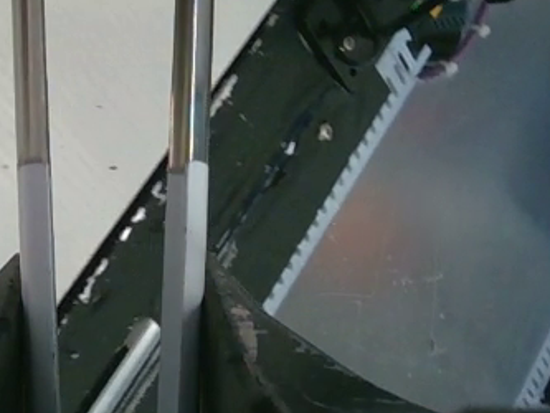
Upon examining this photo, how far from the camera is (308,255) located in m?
0.466

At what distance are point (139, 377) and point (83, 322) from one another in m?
0.052

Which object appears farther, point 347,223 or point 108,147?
point 347,223

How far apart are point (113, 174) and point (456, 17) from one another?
293 mm

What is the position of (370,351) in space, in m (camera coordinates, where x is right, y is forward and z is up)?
(0.064, 0.534, -0.101)

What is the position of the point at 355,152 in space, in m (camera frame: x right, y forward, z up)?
(0.049, 0.482, 0.035)

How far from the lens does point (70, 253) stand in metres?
0.340

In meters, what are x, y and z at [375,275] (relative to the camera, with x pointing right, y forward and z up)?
(0.066, 0.523, -0.047)

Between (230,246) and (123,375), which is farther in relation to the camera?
(230,246)

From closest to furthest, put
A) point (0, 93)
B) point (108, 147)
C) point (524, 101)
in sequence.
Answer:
point (0, 93) → point (108, 147) → point (524, 101)

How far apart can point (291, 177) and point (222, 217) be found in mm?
56

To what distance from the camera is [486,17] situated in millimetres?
563

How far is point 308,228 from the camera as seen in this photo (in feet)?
1.510

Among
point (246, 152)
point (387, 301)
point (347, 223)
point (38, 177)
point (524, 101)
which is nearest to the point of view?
point (38, 177)

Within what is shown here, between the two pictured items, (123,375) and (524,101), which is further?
(524,101)

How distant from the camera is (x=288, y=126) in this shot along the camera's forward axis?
433mm

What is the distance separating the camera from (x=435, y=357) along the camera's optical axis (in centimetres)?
59.9

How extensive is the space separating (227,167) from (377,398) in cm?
32.9

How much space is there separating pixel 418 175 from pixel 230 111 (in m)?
0.191

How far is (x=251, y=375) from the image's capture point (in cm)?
8.6

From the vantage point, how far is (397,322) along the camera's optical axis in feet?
1.808

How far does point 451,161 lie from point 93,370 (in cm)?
32.4

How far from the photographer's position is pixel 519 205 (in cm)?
65.3
